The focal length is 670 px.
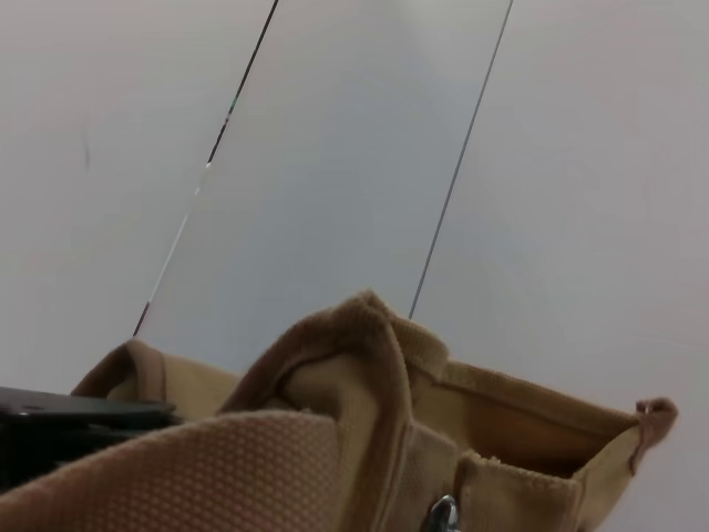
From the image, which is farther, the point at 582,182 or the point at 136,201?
the point at 136,201

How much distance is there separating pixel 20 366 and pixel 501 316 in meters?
0.542

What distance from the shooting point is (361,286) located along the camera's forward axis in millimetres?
721

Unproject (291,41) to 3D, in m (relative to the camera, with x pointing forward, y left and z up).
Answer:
(0.937, 0.097, 0.314)

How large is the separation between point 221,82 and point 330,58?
16.0 cm

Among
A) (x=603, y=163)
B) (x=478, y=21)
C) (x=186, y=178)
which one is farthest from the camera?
(x=186, y=178)

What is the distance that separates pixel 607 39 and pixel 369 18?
1.057 ft

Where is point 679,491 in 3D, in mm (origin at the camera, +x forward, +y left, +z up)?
(492, -231, -163)

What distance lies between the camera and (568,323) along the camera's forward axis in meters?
0.587

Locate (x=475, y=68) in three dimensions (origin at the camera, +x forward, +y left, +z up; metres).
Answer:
(0.752, -0.127, 0.223)

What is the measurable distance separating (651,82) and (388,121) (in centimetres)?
28.7

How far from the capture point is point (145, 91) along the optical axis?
0.848m

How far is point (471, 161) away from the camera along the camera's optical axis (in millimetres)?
709

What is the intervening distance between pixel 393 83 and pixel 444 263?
258mm

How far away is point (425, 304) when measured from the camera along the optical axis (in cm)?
67.0

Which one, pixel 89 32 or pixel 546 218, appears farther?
pixel 89 32

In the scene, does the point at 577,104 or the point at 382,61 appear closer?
the point at 577,104

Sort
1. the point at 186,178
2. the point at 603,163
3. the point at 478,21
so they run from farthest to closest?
the point at 186,178, the point at 478,21, the point at 603,163

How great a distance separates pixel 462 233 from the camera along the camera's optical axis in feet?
2.231

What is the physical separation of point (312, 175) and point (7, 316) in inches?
14.96

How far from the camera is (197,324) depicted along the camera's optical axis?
82.7cm

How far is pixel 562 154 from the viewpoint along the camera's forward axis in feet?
2.151

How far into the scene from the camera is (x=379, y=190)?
2.489ft
